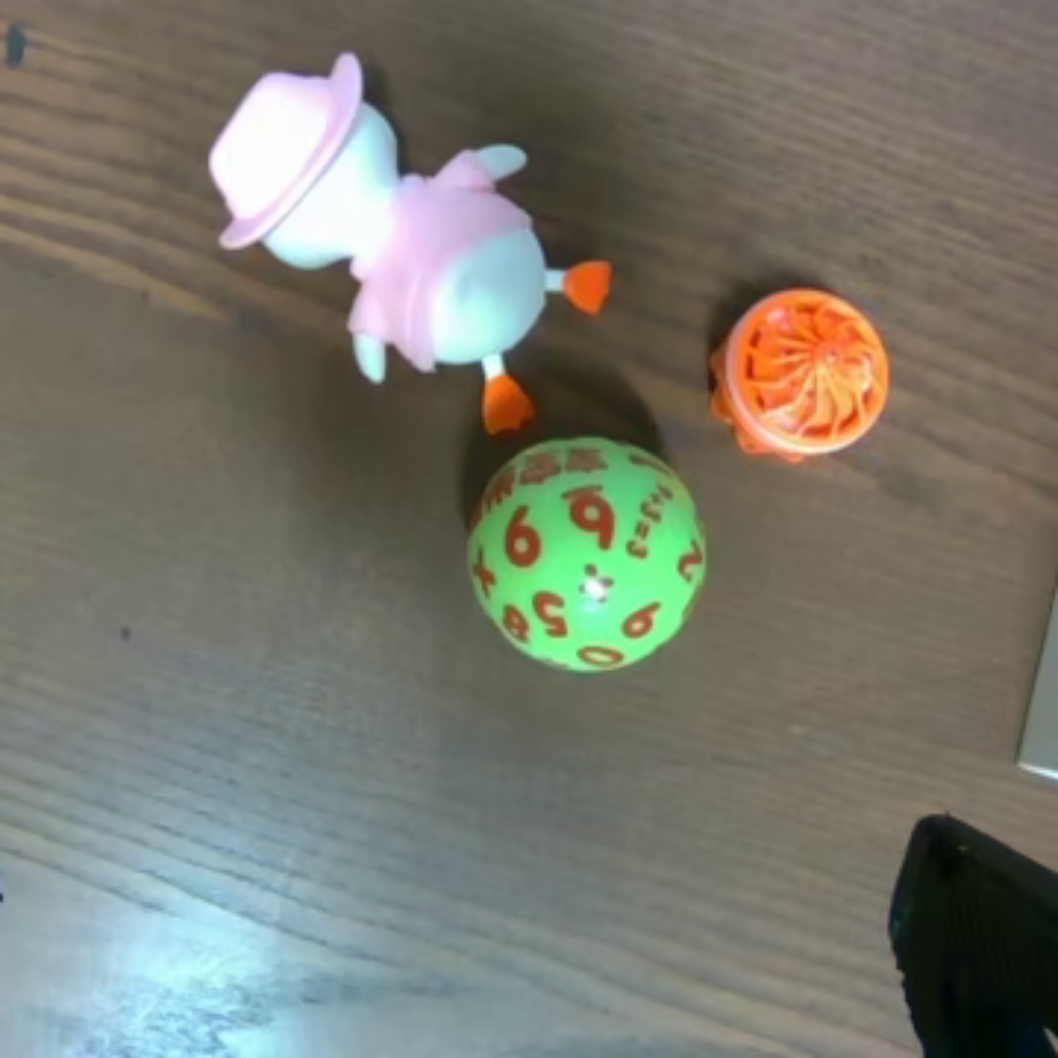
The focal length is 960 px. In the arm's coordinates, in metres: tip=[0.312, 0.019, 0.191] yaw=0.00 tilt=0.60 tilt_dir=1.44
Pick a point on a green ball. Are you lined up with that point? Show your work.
Green ball: at (586, 548)
Where the gripper would land if lowered vertically: (361, 729)
Gap right in the picture ≈ 0.053 m
Gap up in the picture ≈ 0.051 m
Picture right, in the arm's axes = (cos(yaw), sin(yaw)) = (cos(0.00), sin(0.00)) = (1.000, 0.000)
Picture up, in the arm's axes = (-sin(yaw), cos(yaw)) = (0.000, 1.000)
Move = gap right × picture right + gap up × picture up = 0.053 × (1.000, 0.000) + 0.051 × (0.000, 1.000) = (0.053, 0.051) m
Goal = tip + move = (0.312, 0.019) + (0.053, 0.051) = (0.365, 0.070) m
Length of the move = √(0.053² + 0.051²) = 0.074 m
Lined up (within 0.02 m)? 0.074 ≥ 0.02, so no
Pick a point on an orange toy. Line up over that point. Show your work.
Orange toy: at (803, 368)
Where the gripper would land if lowered vertically: (361, 729)
Gap right in the picture ≈ 0.132 m
Gap up in the picture ≈ 0.113 m
Picture right, in the arm's axes = (cos(yaw), sin(yaw)) = (cos(0.00), sin(0.00)) = (1.000, 0.000)
Picture up, in the arm's axes = (-sin(yaw), cos(yaw)) = (0.000, 1.000)
Move = gap right × picture right + gap up × picture up = 0.132 × (1.000, 0.000) + 0.113 × (0.000, 1.000) = (0.132, 0.113) m
Goal = tip + move = (0.312, 0.019) + (0.132, 0.113) = (0.444, 0.132) m
Length of the move = √(0.132² + 0.113²) = 0.174 m
Lined up before moving (within 0.02 m)? 0.174 ≥ 0.02, so no
